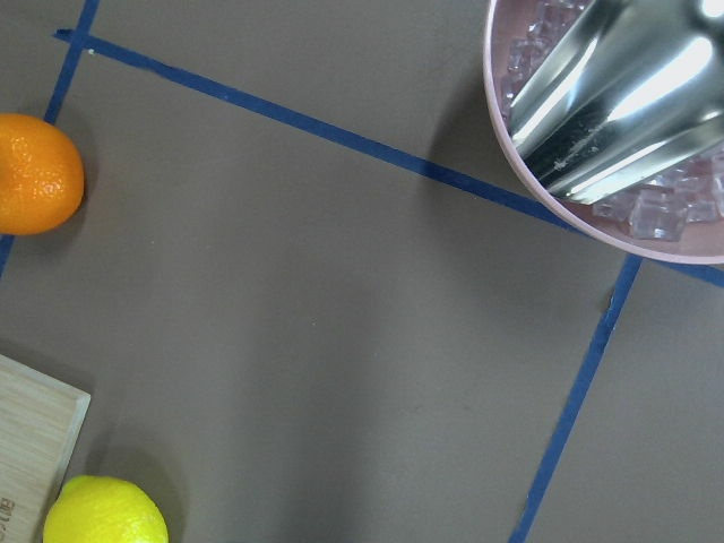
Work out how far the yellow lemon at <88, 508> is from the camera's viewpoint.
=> 13 inches
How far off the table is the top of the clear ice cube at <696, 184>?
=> 2 inches
